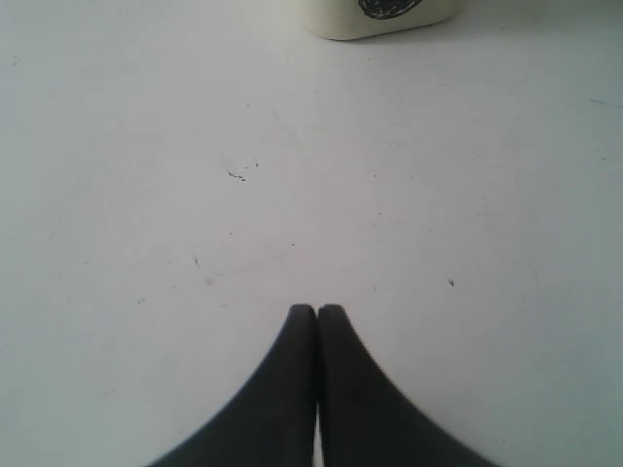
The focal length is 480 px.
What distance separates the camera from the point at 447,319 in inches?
9.96

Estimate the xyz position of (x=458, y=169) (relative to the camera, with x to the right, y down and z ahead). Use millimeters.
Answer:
(105, -30, 339)

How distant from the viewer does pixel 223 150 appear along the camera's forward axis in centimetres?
36.1

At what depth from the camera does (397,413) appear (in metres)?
0.071

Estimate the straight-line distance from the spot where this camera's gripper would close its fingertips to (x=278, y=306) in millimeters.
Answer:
147

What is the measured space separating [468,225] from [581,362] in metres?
0.099

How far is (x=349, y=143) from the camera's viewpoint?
0.361m

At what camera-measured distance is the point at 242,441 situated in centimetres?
6.4

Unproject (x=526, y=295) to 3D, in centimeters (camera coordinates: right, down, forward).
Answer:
(11.9, 4.6, 26.5)

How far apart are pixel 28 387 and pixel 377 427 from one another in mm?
234

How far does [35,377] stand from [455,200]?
261mm

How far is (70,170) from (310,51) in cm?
23.0

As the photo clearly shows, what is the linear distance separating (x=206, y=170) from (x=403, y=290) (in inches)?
6.56

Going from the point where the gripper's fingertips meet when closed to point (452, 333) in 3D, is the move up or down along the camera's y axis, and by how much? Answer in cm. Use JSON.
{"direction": "down", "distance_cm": 3.0}

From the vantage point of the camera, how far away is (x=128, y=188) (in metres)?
0.339

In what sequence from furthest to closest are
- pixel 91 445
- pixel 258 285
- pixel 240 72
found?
pixel 240 72 → pixel 258 285 → pixel 91 445

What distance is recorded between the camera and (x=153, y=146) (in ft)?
1.212

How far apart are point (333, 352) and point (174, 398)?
170mm

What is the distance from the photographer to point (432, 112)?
38.1 centimetres

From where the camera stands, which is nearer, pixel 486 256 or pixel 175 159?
pixel 486 256

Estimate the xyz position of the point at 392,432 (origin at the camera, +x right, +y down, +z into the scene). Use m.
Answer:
(0.011, 0.030, 0.066)

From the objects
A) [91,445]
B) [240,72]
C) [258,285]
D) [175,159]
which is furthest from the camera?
[240,72]

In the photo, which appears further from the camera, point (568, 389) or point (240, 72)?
point (240, 72)

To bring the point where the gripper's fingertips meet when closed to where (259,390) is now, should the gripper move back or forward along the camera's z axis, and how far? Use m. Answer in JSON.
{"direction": "back", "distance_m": 0.043}

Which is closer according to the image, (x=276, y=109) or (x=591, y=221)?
(x=591, y=221)

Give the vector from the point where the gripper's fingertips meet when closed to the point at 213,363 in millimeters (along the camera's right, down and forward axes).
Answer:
(-49, 44, 120)

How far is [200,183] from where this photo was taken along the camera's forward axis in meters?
0.338
